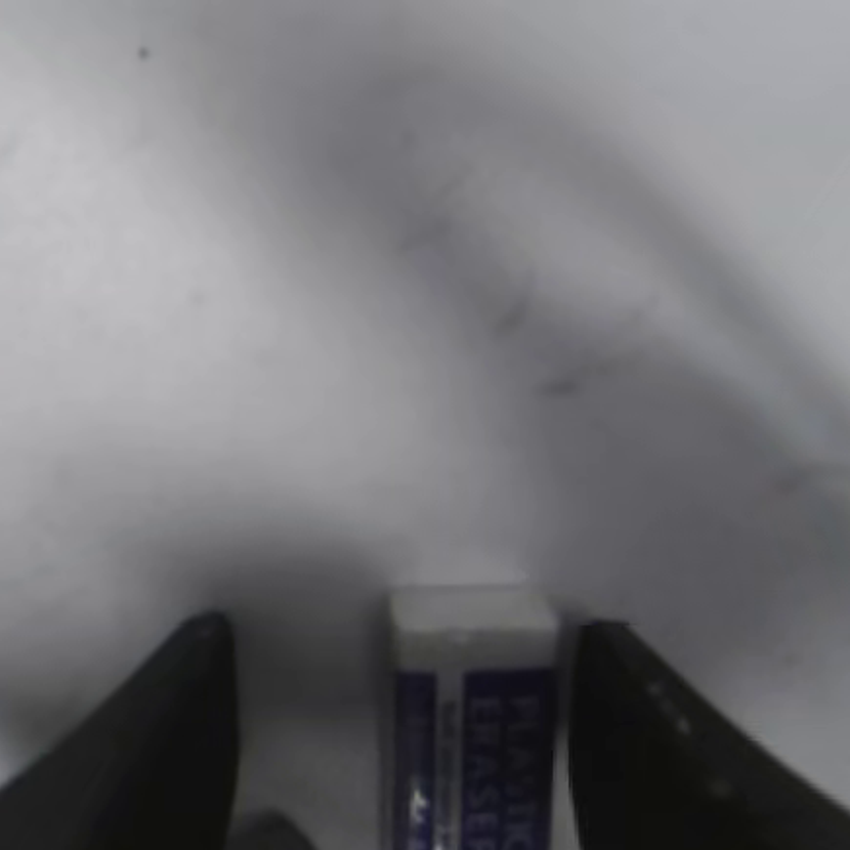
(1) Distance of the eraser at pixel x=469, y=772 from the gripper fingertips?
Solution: ~11 mm
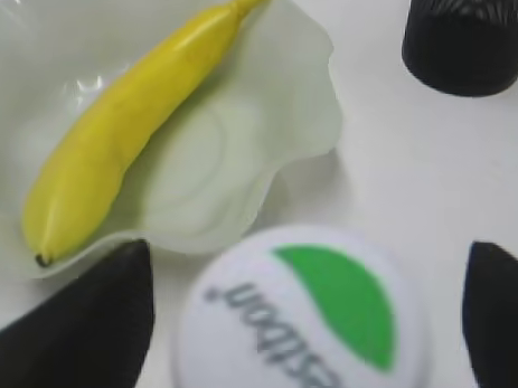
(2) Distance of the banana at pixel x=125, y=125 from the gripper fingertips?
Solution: ~174 mm
